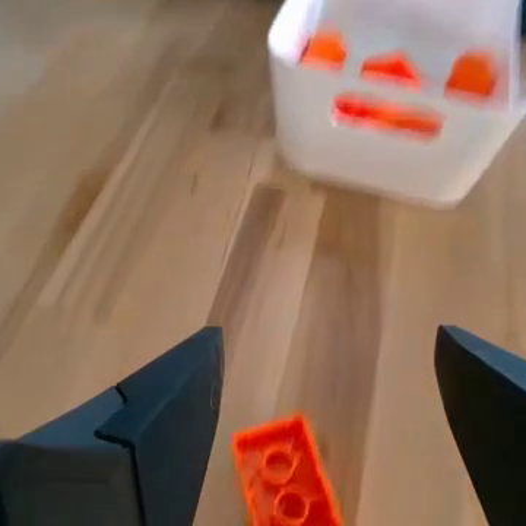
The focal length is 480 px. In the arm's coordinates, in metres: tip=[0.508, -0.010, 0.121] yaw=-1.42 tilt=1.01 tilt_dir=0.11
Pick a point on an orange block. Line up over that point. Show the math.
Orange block: pixel (284, 475)
Where the gripper would land: (300, 454)
Error right in the picture ≈ -0.006 m
Error up in the picture ≈ -0.007 m
Picture right, in the arm's axes = (cos(yaw), sin(yaw)) = (cos(-1.42), sin(-1.42)) = (0.150, -0.989)
Picture up, in the arm's axes = (-sin(yaw), cos(yaw)) = (0.989, 0.150)
Move = error right * picture right + error up * picture up = -0.006 * (0.150, -0.989) + (-0.007) * (0.989, 0.150) = (-0.008, 0.005) m
New position = tip + move = (0.508, -0.010) + (-0.008, 0.005) = (0.500, -0.005) m
Distance to move = sqrt((-0.008)^2 + 0.005^2) = 0.009 m
Lined up before moving (within 0.02 m)? 0.009 < 0.02, so yes
